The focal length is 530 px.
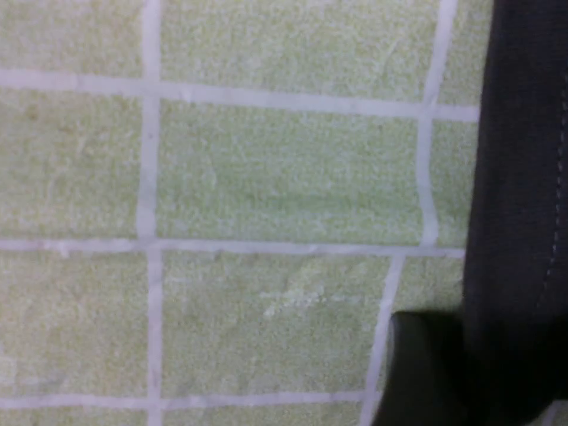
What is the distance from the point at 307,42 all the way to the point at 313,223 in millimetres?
33

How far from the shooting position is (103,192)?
96mm

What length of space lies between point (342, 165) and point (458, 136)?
22 mm

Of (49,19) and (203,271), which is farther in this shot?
(203,271)

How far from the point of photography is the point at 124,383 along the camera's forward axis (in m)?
0.114

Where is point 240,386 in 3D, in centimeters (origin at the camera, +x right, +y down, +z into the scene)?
(-1.0, 3.8, 11.8)

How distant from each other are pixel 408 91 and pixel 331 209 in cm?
2.6

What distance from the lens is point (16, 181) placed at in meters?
0.094

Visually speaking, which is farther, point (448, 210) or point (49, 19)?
point (448, 210)

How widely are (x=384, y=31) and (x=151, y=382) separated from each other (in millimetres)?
84

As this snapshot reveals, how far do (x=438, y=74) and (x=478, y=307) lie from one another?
0.156 feet

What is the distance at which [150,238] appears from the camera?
0.328 feet

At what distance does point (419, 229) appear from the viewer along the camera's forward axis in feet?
0.343

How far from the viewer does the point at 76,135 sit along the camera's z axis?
0.300 feet

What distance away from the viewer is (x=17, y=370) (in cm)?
11.0

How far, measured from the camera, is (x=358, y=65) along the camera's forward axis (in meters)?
0.090

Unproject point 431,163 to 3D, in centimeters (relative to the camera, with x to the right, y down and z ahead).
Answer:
(2.8, -0.9, 9.9)

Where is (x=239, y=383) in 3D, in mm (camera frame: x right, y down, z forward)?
(-10, 37, 118)

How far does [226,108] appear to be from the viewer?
0.091m

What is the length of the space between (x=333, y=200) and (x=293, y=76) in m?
0.024
